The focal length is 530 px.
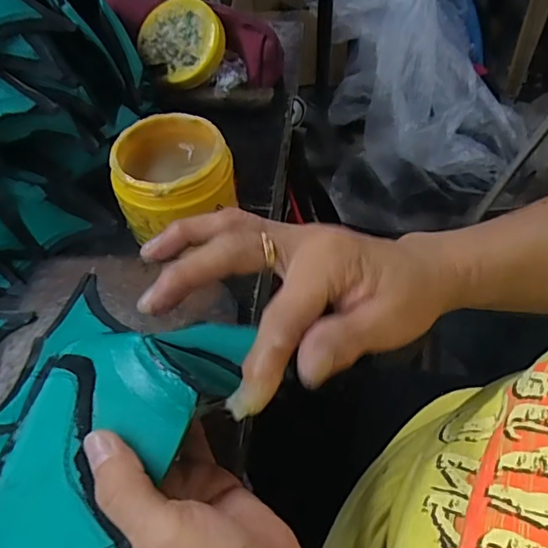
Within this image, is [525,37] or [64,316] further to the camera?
[525,37]

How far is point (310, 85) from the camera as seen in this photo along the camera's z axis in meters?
1.676

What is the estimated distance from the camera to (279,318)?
0.240 m

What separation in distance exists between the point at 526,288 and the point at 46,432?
274 millimetres

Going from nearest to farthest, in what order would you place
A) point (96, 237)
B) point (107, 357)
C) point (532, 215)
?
point (107, 357)
point (532, 215)
point (96, 237)

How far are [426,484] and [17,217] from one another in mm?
370

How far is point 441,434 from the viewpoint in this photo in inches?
12.14

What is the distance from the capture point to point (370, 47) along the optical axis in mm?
1560

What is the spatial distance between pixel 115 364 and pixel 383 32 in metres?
1.447

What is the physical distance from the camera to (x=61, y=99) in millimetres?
447

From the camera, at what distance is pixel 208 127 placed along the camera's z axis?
42.7cm

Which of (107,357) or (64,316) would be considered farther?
(64,316)

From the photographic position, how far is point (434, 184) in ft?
4.374

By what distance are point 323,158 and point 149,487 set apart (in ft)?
5.023

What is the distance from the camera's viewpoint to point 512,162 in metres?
1.344

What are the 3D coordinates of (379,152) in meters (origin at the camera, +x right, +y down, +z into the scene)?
(0.287, -0.328, 1.431)

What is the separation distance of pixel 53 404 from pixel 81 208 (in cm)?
25.4

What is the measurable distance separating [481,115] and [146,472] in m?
1.446

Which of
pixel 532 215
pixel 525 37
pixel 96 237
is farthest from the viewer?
pixel 525 37

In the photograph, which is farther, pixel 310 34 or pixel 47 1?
pixel 310 34

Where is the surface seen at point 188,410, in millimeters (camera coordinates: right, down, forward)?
(-40, 63, 246)

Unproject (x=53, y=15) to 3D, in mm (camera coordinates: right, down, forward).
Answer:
(-170, -199, 414)

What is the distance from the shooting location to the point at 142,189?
389mm
